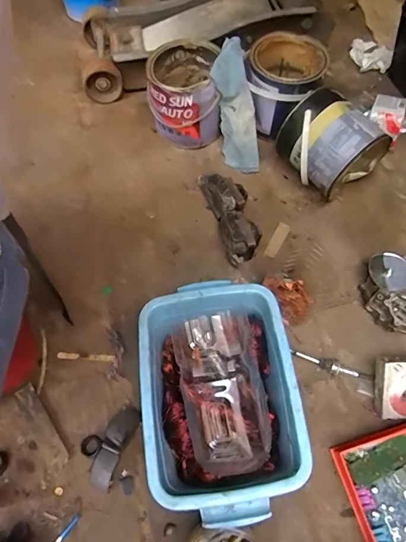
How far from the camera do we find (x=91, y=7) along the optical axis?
106.9 cm

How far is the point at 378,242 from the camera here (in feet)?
2.55

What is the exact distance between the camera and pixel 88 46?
108.2cm

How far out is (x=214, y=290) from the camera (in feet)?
1.90

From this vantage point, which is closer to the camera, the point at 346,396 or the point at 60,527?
the point at 60,527

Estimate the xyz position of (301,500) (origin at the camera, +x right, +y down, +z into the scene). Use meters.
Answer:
(0.142, 0.328, 0.582)

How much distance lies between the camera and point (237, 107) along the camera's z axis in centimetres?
83.1

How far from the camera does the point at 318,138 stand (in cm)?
72.3

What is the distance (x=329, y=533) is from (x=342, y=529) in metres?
0.02

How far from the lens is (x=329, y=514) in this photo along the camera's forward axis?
1.892 feet

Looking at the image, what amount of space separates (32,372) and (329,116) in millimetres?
684

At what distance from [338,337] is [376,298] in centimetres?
9.2

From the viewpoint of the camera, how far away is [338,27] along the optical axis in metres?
1.07

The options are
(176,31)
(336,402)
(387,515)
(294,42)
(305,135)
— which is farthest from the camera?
(176,31)

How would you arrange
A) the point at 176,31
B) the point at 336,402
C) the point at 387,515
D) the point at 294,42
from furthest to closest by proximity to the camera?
the point at 176,31, the point at 294,42, the point at 336,402, the point at 387,515

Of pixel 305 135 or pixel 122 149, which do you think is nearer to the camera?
pixel 305 135

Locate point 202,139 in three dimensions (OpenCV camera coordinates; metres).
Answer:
(-0.001, -0.289, 0.895)

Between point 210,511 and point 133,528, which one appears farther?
point 133,528

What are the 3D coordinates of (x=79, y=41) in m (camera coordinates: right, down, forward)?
(-0.330, -0.615, 1.088)

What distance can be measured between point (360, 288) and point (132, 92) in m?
0.70

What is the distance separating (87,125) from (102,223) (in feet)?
0.95

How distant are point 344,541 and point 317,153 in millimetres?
608

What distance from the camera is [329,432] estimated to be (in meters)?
0.63
